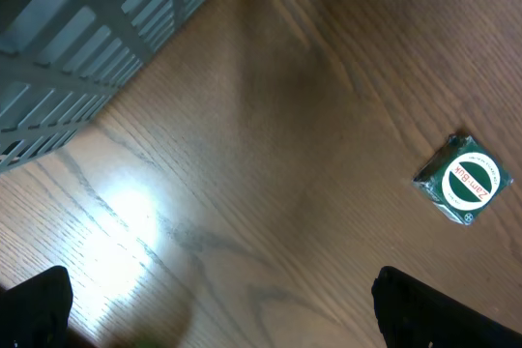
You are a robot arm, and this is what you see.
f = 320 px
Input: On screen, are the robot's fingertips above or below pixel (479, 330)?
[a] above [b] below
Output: a
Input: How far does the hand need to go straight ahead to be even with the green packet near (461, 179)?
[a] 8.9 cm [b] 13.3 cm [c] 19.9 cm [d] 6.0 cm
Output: c
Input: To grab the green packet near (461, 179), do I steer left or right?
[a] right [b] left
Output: a
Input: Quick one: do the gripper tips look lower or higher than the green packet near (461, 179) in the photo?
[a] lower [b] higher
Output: a
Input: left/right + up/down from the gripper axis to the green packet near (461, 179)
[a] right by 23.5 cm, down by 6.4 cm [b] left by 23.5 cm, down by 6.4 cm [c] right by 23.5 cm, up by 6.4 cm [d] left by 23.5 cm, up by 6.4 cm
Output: a
